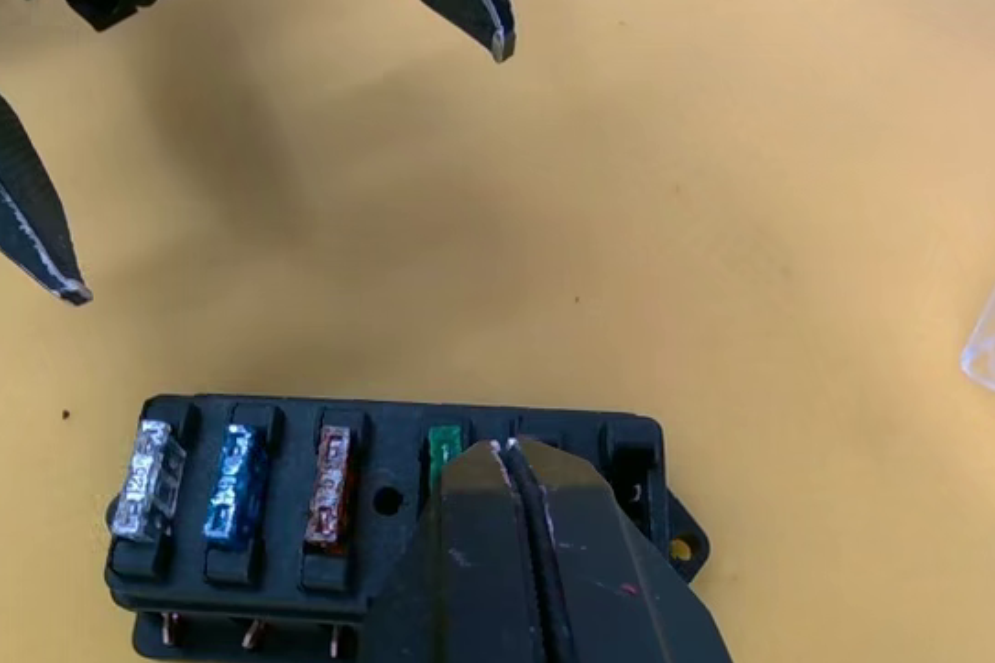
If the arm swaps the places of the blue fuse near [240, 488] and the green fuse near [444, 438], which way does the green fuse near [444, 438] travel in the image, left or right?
left
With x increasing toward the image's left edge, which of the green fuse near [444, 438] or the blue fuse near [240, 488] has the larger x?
the blue fuse
